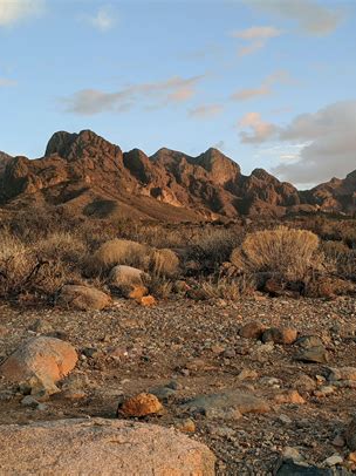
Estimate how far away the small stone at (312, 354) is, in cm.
608.6
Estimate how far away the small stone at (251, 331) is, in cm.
700.8
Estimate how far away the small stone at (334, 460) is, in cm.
335.2
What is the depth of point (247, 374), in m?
5.45
